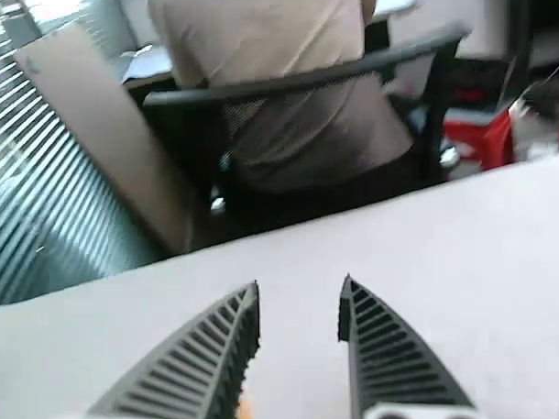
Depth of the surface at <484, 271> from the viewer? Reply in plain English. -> From the lens, the surface at <484, 271> is about 42.7cm away.
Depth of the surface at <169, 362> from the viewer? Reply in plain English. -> From the lens, the surface at <169, 362> is about 9.2cm away.
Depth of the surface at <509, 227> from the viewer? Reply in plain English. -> From the lens, the surface at <509, 227> is about 46.8cm away.
